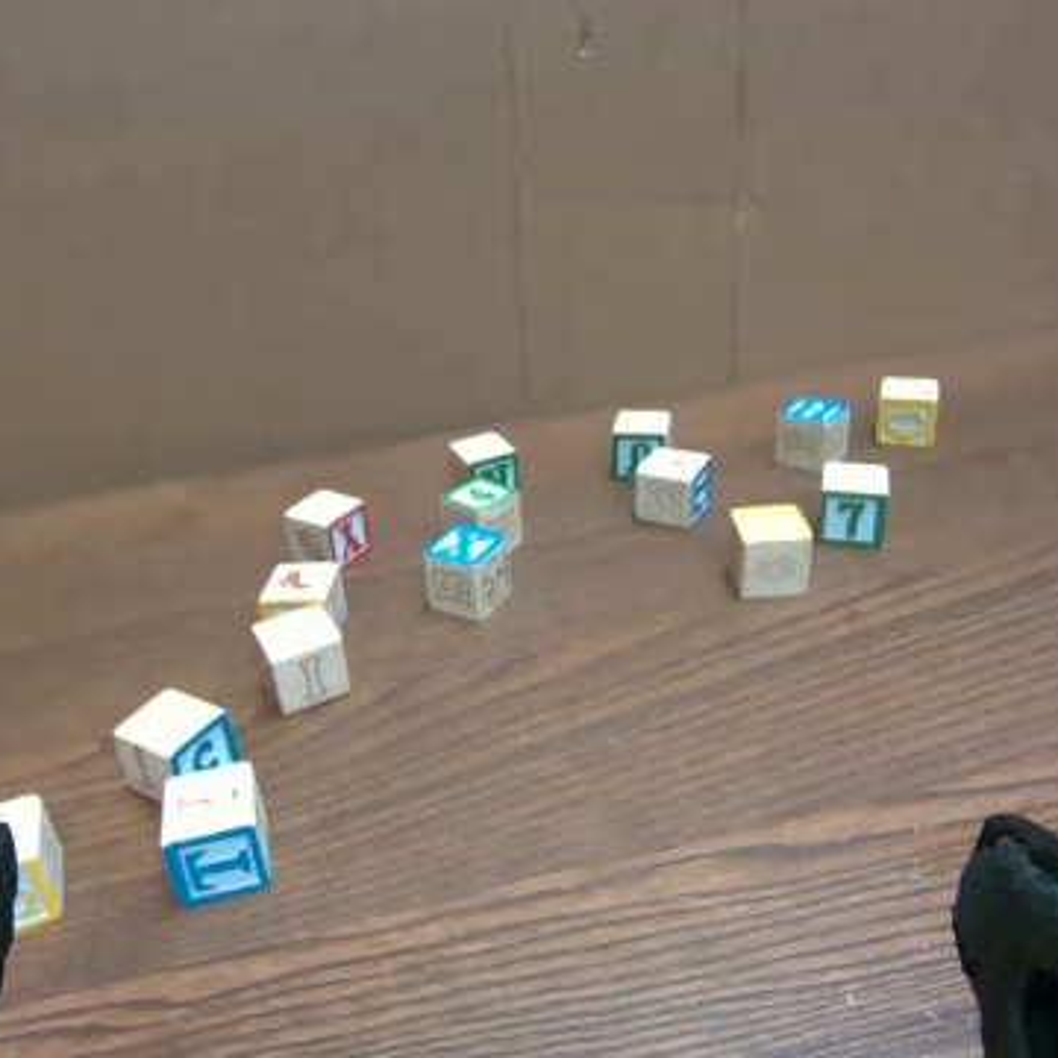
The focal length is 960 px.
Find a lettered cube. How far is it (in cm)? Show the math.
Location: (218, 865)
Opposite edges: (201, 774), (228, 897)
Apparent size = √((228 − 201)² + (897 − 774)²) = 126 px
Real size ≈ 4.1 cm
Depth = focal length × real size ÷ apparent size = 960 × 4.1 ÷ 126 = 31.2 cm
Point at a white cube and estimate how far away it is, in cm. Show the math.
Location: (304, 648)
Opposite edges: (291, 613), (318, 704)
Apparent size = √((318 − 291)² + (704 − 613)²) = 95 px
Real size ≈ 3.9 cm
Depth = focal length × real size ÷ apparent size = 960 × 3.9 ÷ 95 = 39.4 cm
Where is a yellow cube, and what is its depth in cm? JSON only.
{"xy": [909, 395], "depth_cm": 54.0}
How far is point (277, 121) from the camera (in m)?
0.548
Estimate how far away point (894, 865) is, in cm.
29.6
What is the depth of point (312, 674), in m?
0.390
